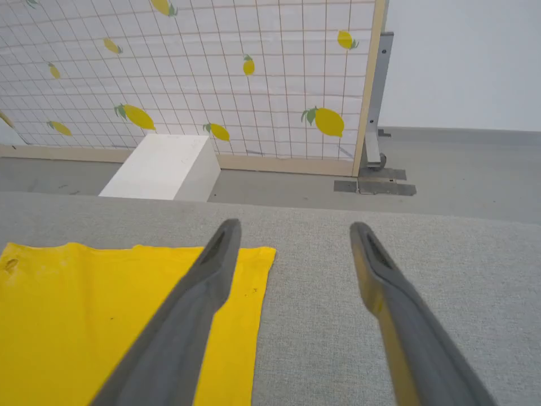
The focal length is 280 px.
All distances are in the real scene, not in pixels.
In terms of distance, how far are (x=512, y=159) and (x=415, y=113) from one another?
14.23 inches

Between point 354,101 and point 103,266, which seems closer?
point 103,266

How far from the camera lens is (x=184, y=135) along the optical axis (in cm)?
89.7

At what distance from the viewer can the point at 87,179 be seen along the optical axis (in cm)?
105.3

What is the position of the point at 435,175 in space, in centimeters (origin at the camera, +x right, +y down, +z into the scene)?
(52.6, -8.6, 85.9)

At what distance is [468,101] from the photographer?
0.807 m

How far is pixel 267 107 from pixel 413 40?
1.415 ft

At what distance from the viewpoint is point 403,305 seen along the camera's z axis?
2.76 inches

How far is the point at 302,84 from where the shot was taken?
27.26 inches

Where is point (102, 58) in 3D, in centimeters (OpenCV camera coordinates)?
(-44.4, -38.3, 74.8)

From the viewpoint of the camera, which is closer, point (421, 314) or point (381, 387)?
point (421, 314)

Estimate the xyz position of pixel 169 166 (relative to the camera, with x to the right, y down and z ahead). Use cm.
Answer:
(-28.4, -10.4, 80.8)

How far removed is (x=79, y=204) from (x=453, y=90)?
0.966m

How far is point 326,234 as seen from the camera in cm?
34.0

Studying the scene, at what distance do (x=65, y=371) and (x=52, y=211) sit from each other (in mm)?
257

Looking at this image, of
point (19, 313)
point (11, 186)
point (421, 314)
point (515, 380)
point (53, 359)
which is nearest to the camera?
point (421, 314)

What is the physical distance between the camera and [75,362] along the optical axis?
263 millimetres

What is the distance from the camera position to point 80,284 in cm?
31.5

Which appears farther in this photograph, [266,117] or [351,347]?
[266,117]

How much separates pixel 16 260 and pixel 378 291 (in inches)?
17.38

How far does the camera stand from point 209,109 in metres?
0.808

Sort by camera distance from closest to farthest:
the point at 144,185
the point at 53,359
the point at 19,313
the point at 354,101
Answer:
the point at 53,359, the point at 19,313, the point at 354,101, the point at 144,185

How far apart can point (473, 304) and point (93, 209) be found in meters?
0.492
